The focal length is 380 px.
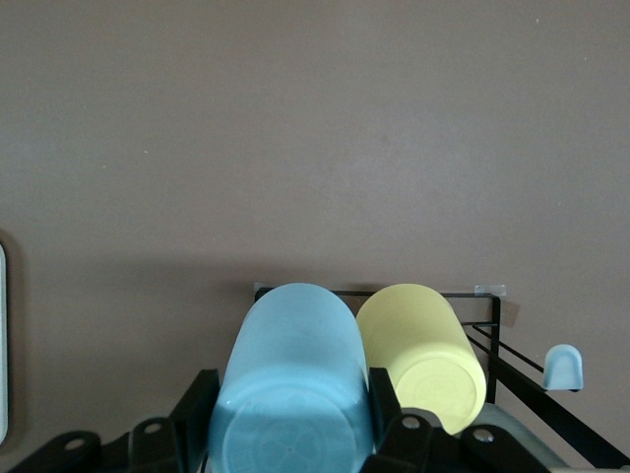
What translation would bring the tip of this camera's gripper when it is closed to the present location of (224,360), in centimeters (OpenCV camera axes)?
(-7.9, 5.2, 20.0)

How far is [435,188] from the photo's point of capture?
1.178 ft

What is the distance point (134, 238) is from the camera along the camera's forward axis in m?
0.354

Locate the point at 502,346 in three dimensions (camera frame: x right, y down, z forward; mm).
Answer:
(178, 102, 366)

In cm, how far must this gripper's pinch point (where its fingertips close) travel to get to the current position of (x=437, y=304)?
12.7

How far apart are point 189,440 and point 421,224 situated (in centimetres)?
28.7

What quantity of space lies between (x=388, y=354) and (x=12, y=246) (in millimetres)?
356

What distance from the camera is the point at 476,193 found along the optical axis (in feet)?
1.183

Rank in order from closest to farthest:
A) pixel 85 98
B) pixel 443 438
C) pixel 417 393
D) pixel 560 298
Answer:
pixel 443 438, pixel 417 393, pixel 85 98, pixel 560 298

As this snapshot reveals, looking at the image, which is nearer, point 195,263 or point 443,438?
point 443,438

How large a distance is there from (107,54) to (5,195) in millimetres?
160

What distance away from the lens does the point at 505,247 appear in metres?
0.365

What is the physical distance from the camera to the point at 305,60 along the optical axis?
0.347m

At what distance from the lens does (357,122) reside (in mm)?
353

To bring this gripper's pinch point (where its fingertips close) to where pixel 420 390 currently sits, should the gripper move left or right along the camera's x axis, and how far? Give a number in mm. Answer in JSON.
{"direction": "right", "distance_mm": 65}

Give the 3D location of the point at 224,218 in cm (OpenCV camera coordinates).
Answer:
(-8.6, -2.1, 35.5)

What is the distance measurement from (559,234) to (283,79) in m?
0.301

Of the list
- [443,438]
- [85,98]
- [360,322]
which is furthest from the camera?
[85,98]

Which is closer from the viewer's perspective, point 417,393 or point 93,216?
point 417,393

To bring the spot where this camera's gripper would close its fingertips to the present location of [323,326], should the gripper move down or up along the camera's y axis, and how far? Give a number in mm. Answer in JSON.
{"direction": "up", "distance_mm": 24}

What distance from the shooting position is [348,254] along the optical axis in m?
0.361

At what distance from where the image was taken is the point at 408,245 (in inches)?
14.27

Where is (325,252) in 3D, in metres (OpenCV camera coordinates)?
(0.007, 0.011, 0.360)

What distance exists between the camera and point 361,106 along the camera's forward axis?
13.84 inches

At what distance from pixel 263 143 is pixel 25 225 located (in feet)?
0.766

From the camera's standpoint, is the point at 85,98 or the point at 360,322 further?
the point at 85,98

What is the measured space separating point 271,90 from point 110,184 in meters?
0.171
